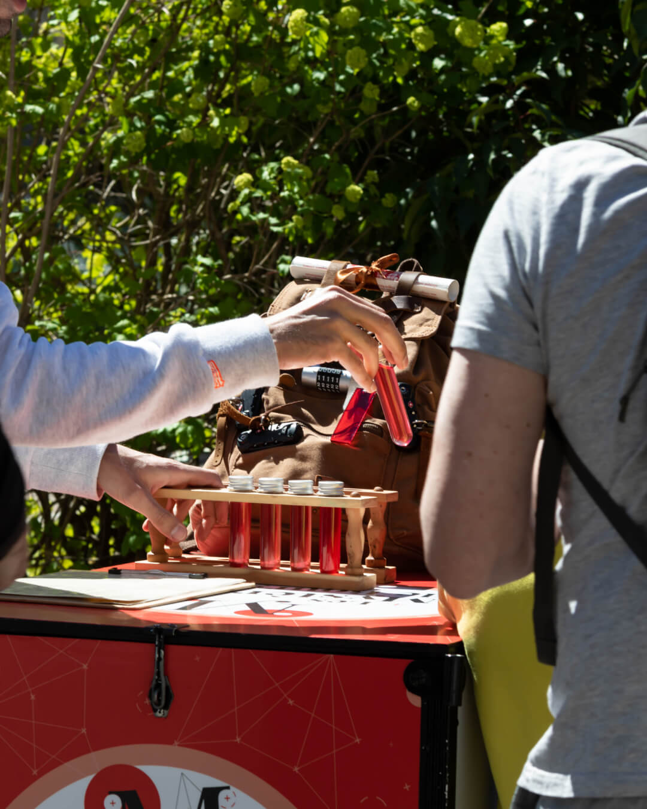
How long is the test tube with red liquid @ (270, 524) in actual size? about 0.14 m
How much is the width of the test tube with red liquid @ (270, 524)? about 0.03 m
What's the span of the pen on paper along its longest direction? about 0.15 m
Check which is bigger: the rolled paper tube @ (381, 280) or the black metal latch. the rolled paper tube
